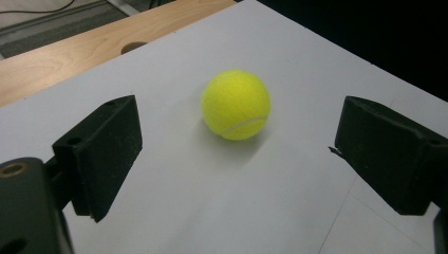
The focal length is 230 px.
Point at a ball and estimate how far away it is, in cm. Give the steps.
Pixel: (236, 105)
Endpoints: (235, 70), (235, 140)
Span in pixels = 140 - 70 = 70 px
Actual span ~ 6.3 cm
Distance from the camera = focal length * actual span / span in pixels = 230 * 6.3 / 70 = 20.7 cm
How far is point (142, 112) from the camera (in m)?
0.242
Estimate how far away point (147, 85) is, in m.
0.267
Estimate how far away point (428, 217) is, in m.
0.221
